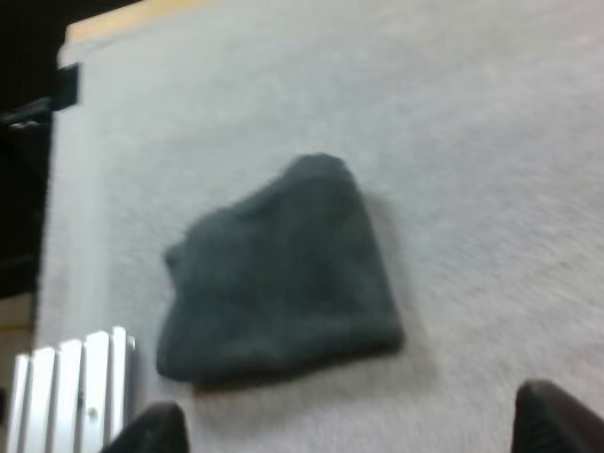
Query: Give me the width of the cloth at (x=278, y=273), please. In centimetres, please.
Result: 12.1 cm.
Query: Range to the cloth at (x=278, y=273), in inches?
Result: 15.9 in.
